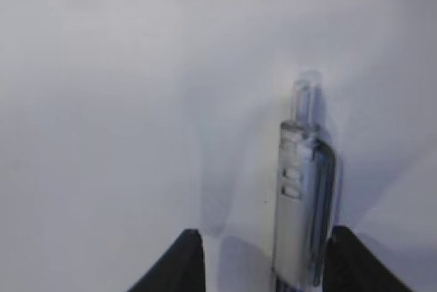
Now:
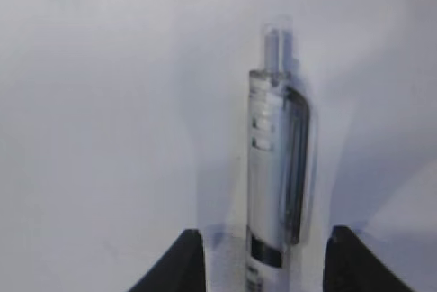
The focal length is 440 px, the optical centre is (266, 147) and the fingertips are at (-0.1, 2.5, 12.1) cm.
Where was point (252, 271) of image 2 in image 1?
out of view
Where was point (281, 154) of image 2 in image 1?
[308, 202]
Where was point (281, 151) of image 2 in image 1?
[308, 199]
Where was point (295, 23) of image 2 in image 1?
[323, 77]
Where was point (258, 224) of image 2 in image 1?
[283, 266]
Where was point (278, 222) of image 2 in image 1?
[302, 264]
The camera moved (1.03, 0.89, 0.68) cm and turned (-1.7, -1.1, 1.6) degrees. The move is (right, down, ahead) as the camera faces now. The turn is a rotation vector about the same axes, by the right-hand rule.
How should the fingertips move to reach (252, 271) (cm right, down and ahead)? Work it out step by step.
In image 1: out of view, so can't triangulate
Depth ~ 12.1 cm
Right of the camera = (x - centre x) * depth / focal length = (252 - 266) * 12.1 / 440 = -0.4 cm
Down from the camera = (y - centre y) * depth / focal length = (271 - 147) * 12.1 / 440 = 3.4 cm
From the fingertips = (right, down, depth) - fingertips = (-0.4, 3.4, 12.1) - (-0.1, 2.5, 12.1) = (-0.3, 0.9, 0.0) cm
Would the fingertips close on that exact spot? yes
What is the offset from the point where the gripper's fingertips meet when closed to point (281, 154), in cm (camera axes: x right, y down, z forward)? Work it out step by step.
In image 1: (308, 202)
Lens distortion: small
Without the rotation = (308, 202) rotated by (1.7, 1.1, -1.6) degrees = (318, 188)
Shift in x = 318 - 281 = 37 px
Pixels from centre = 318 - 266 = 52 px
Depth = (focal length * move right - pixels from centre * move ahead) / shift = (440 * 1.03 - 52 * 0.68) / 37 = (453.2 - 35.36) / 37 = 417.84 / 37 = 11.3 cm
Right of the camera = (x - centre x) * depth / focal length = (281 - 266) * 11.3 / 440 = 0.4 cm
Down from the camera = (y - centre y) * depth / focal length = (154 - 147) * 11.3 / 440 = 0.2 cm
From the fingertips = (right, down, depth) - fingertips = (0.4, 0.2, 11.3) - (-0.1, 2.5, 12.1) = (0.5, -2.3, -0.8) cm
Would the fingertips close on that exact spot? no
